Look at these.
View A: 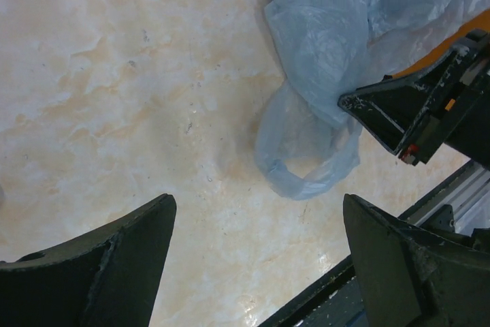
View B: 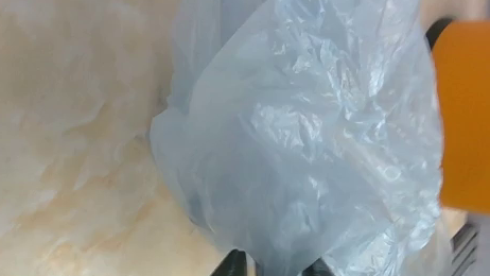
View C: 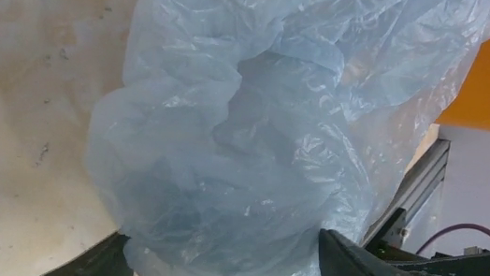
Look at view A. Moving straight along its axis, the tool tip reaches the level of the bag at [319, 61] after 18cm.
